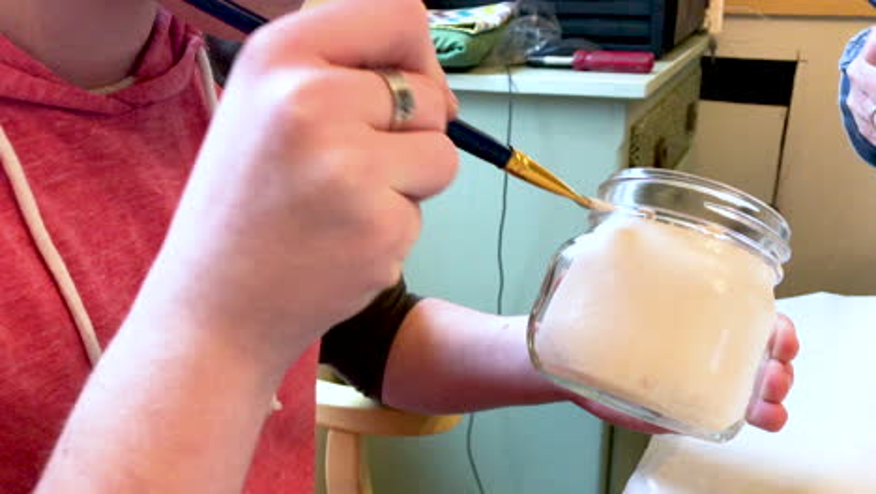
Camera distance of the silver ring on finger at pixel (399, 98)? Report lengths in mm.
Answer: 369 mm
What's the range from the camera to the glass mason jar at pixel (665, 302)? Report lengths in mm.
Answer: 439 mm
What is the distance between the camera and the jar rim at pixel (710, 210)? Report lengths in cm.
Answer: 46.7 cm
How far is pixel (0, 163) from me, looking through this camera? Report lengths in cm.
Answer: 41.4 cm
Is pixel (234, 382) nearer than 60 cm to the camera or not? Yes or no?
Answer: yes
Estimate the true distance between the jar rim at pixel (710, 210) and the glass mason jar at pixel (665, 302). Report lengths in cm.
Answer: 5.0 cm
